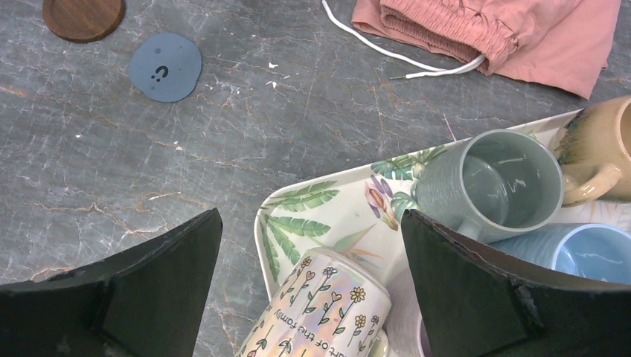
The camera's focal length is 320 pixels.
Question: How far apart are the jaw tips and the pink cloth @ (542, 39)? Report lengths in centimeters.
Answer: Something like 40.1 centimeters.

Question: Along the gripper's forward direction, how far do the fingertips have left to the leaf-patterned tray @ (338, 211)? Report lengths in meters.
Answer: 0.106 meters from the fingertips.

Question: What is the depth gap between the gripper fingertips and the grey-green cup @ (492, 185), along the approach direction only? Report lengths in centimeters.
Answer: About 12.8 centimeters, forward only.

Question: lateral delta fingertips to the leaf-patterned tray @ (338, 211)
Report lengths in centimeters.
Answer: Close to 2.7 centimeters right.

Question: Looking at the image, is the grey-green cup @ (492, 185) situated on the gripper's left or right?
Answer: For the grey-green cup @ (492, 185), it's right.

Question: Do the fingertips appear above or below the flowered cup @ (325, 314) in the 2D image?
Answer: The fingertips appear above the flowered cup @ (325, 314) in the 2D image.

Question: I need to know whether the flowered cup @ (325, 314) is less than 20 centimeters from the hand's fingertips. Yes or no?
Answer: Yes.

